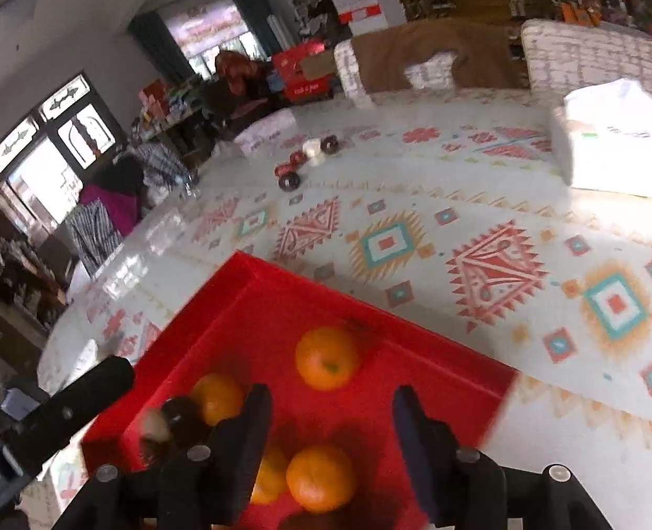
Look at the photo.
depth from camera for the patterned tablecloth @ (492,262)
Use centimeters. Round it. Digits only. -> 21
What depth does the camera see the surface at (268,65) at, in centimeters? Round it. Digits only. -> 310
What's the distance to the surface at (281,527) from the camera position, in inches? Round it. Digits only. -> 4
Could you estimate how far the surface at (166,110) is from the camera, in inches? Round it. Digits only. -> 132
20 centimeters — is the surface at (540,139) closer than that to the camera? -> No.
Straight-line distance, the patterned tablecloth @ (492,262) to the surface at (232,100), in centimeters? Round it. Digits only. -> 362
